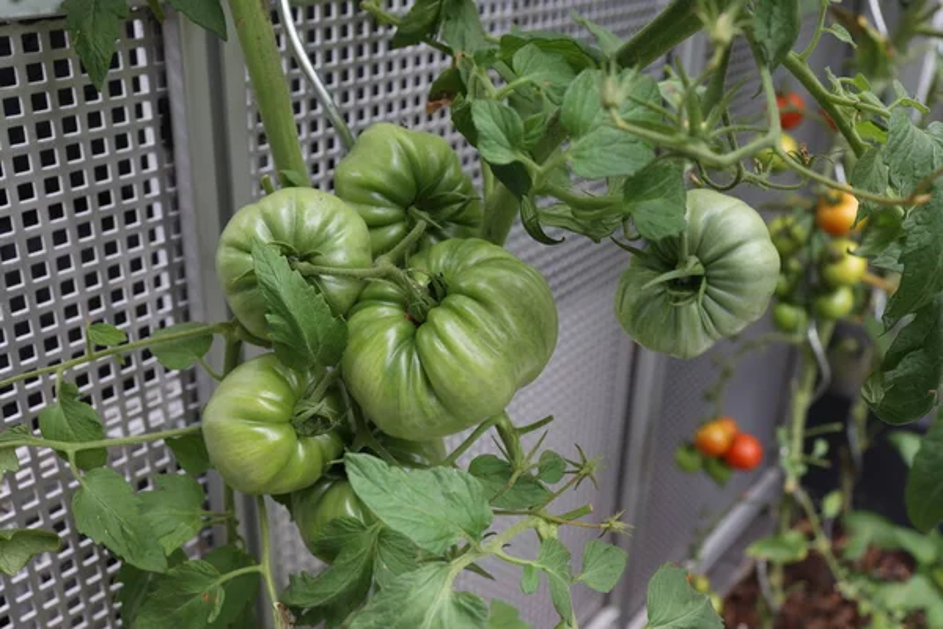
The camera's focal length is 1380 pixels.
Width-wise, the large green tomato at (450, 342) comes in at 10.5 centimetres.
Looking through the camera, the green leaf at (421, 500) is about 58.2 centimetres away.
